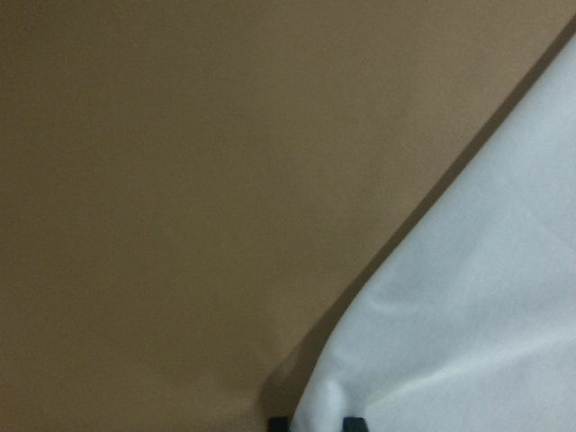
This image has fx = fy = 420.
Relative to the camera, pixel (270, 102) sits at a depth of 15.1 cm.
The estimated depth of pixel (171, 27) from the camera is 14.5 cm.
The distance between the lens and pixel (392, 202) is 15.9 cm.
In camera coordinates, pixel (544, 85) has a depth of 16.4 cm.
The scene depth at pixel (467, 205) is 16.3 cm.
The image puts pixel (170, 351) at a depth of 15.0 cm.
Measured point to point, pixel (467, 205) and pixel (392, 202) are 3.0 cm apart.
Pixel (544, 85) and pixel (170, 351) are 17.5 cm apart.
